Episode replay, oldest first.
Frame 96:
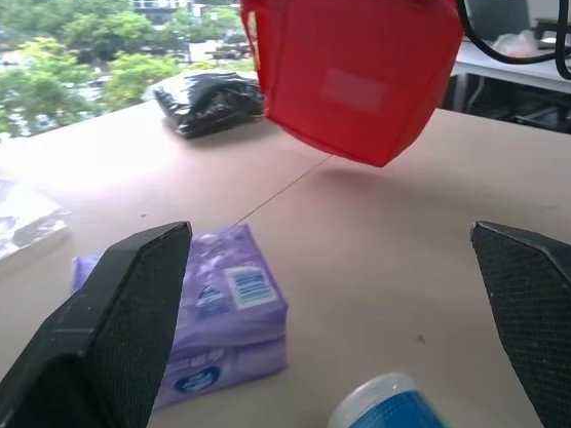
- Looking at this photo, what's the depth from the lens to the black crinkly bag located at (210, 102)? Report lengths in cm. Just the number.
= 58.3
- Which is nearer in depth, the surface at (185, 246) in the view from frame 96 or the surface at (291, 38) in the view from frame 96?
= surface at (185, 246) in the view from frame 96
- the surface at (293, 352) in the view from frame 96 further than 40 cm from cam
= no
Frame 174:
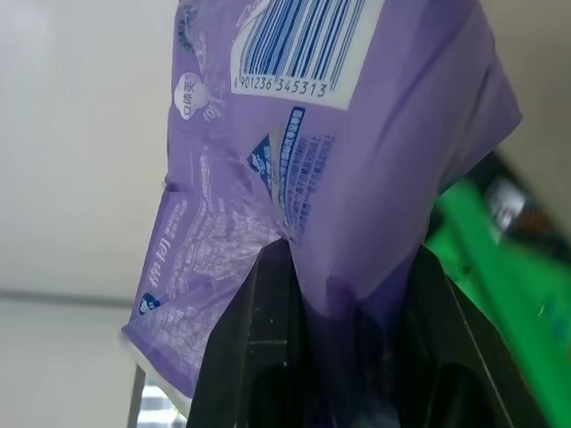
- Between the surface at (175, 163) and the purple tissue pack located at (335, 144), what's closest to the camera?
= purple tissue pack located at (335, 144)
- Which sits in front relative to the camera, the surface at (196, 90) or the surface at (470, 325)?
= surface at (470, 325)
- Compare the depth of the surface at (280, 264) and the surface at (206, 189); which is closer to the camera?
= surface at (280, 264)
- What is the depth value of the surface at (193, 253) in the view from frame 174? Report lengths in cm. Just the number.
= 13.0
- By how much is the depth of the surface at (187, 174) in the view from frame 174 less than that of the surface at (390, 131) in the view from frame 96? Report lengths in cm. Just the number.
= 25.8
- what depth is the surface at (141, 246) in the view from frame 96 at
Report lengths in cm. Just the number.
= 7.7
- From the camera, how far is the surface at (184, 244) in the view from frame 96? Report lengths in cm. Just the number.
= 9.8
